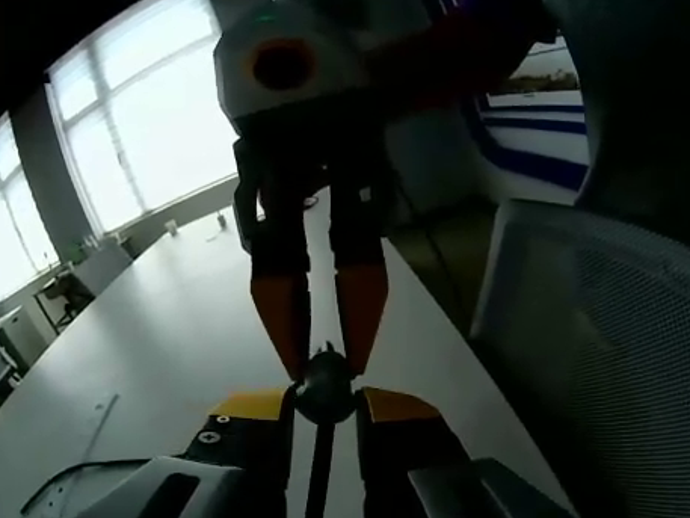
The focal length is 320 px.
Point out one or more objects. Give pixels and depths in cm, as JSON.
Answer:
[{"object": "gland", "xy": [326, 385], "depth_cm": 11.6}]

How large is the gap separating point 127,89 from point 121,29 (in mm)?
603

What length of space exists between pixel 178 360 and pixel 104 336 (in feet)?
1.370

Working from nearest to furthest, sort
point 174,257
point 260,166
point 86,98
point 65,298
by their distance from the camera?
point 260,166 < point 174,257 < point 86,98 < point 65,298

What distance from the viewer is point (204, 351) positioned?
19.91 inches

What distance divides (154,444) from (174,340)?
283mm

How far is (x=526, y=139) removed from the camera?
56.76 inches

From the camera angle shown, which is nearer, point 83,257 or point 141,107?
point 141,107

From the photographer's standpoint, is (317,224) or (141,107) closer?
(317,224)

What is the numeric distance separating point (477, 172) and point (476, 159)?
0.112 meters

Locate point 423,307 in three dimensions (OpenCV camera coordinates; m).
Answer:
(0.112, 0.069, 0.440)

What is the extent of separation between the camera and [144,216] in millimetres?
2309

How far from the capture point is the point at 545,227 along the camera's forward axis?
0.242m

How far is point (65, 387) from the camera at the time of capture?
485 mm

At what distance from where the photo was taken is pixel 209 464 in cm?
5.9

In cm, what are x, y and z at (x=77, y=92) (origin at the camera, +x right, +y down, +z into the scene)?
(-238.9, -149.3, 181.3)

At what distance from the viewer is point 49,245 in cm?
229.5

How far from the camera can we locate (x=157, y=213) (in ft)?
7.579
